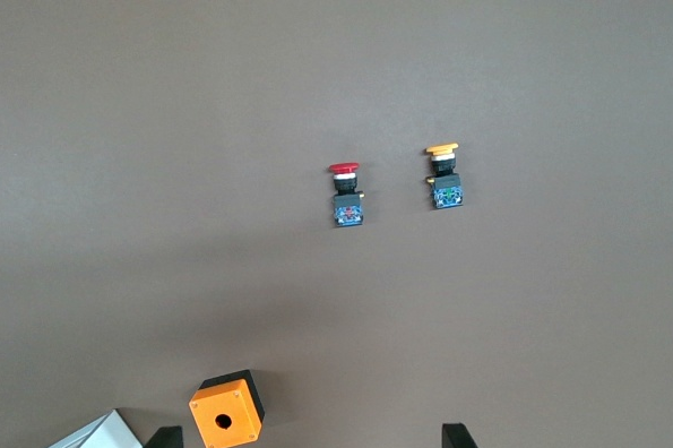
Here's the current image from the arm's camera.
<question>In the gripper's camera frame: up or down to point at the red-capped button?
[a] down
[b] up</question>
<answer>b</answer>
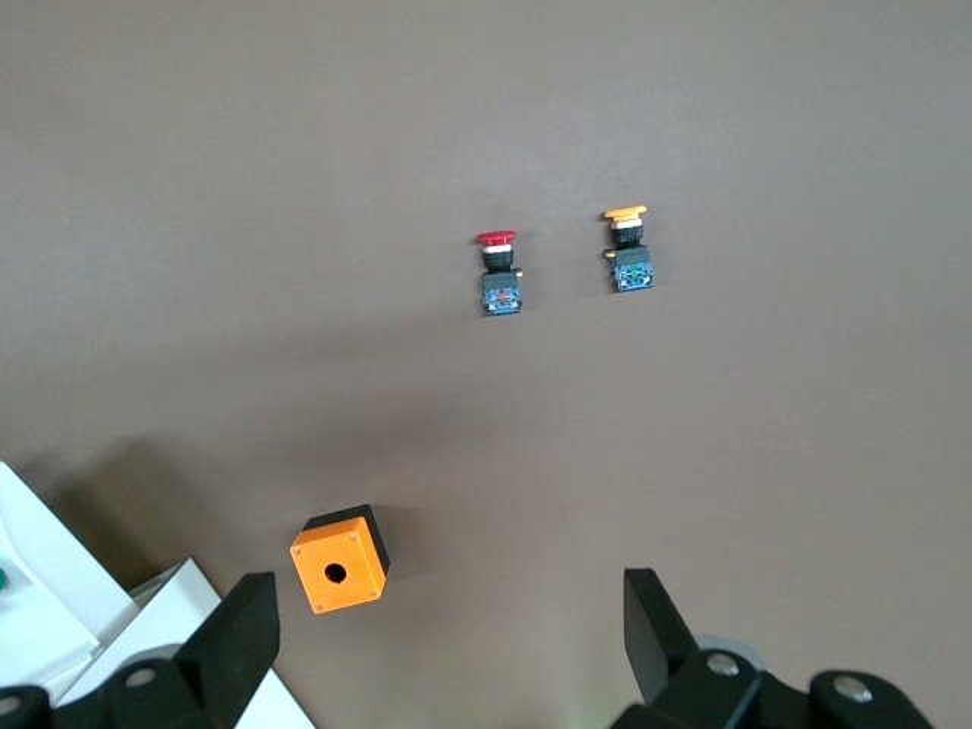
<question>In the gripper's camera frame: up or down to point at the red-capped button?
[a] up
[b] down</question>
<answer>a</answer>
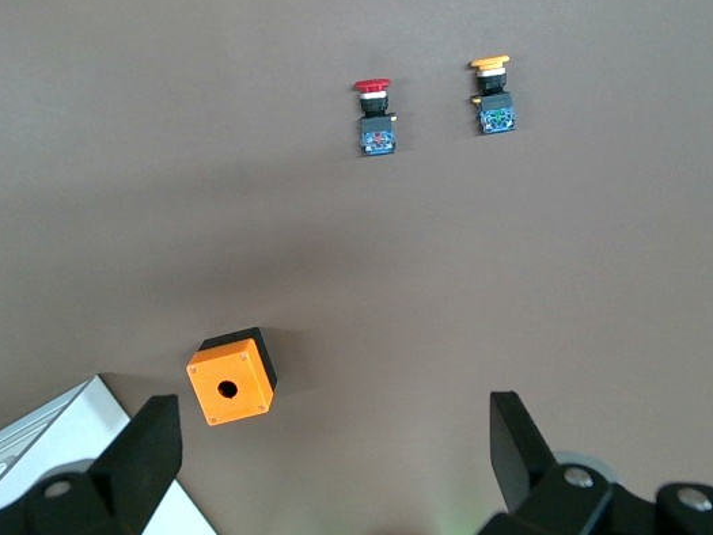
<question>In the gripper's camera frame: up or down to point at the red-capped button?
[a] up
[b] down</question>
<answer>a</answer>
